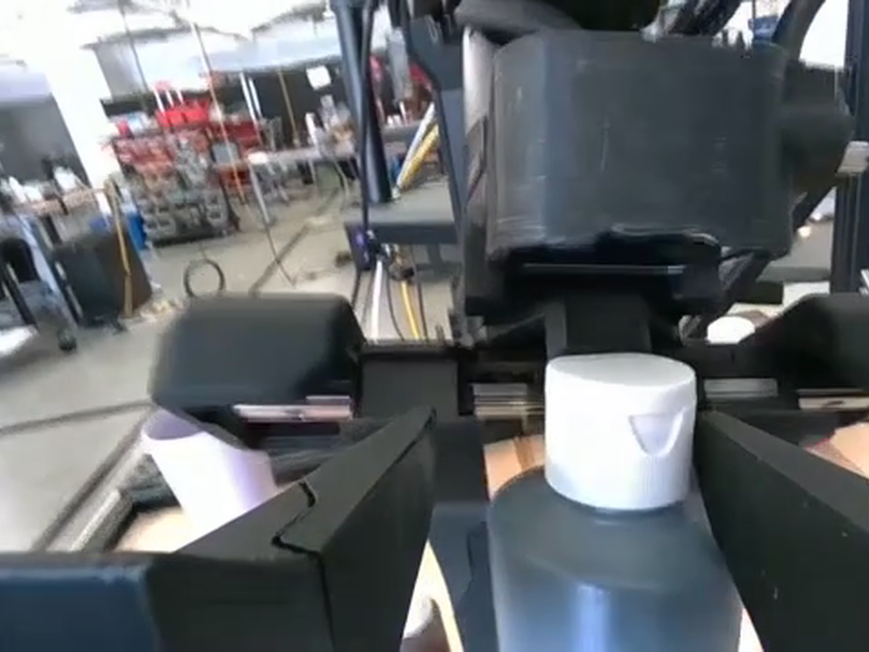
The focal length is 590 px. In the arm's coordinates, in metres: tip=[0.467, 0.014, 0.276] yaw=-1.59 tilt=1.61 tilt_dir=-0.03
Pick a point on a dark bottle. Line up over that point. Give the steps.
Dark bottle: at (609, 562)
Going straight down, the gripper lands at: (568, 433)
Gap right in the image ≈ 0.003 m
Gap up in the image ≈ -0.020 m
Image right, in the arm's axes = (cos(yaw), sin(yaw)) = (cos(-1.59), sin(-1.59)) = (-0.019, -1.000)
Image up, in the arm's axes = (-sin(yaw), cos(yaw)) = (1.000, -0.019)
Move = gap right * image right + gap up * image up = 0.003 * (-0.019, -1.000) + (-0.020) * (1.000, -0.019) = (-0.020, -0.003) m
Goal = tip + move = (0.467, 0.014) + (-0.020, -0.003) = (0.447, 0.011) m
Length of the move = sqrt((-0.020)^2 + (-0.003)^2) = 0.02022 m
Lined up before the move (within 0.02 m)? 0.02022 >= 0.02, so no
